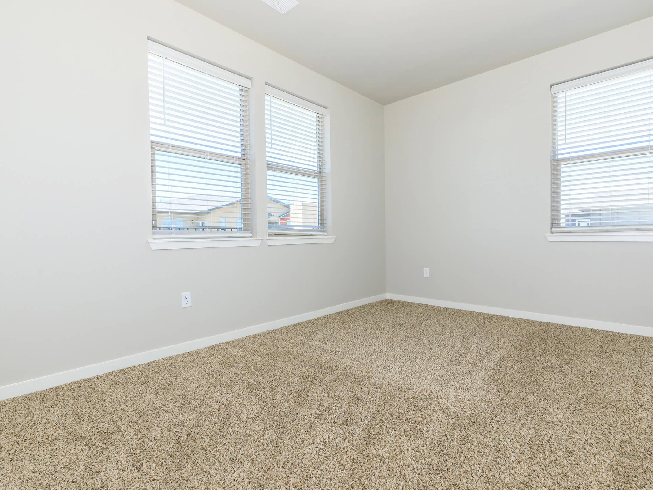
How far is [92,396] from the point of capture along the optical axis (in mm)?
1809

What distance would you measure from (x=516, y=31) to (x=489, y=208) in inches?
60.2

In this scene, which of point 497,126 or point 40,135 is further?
point 497,126

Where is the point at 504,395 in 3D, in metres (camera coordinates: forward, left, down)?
(1.70, -0.89, 0.75)

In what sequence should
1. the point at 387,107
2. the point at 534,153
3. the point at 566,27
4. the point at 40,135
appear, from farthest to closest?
the point at 387,107, the point at 534,153, the point at 566,27, the point at 40,135

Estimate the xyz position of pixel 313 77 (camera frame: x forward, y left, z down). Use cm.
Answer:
(340, 13, -166)

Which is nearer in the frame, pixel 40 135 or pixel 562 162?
pixel 40 135

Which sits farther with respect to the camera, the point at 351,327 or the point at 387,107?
the point at 387,107

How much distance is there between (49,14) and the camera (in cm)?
193

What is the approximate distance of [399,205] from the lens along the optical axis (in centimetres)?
416

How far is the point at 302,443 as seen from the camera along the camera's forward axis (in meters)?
1.34

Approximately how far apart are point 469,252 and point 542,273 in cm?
70

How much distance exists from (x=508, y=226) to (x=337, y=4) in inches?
96.5

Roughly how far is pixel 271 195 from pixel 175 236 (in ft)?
3.07

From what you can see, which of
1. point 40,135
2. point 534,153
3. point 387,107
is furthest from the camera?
point 387,107

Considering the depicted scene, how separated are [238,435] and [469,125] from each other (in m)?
3.47

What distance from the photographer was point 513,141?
3254 millimetres

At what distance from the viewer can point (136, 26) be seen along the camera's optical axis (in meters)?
2.25

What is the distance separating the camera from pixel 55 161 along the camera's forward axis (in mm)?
1957

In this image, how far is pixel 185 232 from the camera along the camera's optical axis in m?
2.58

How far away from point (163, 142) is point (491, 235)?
304 cm

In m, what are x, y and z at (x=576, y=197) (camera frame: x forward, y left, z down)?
(2.98, -2.21, -0.42)

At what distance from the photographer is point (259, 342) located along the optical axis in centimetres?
268
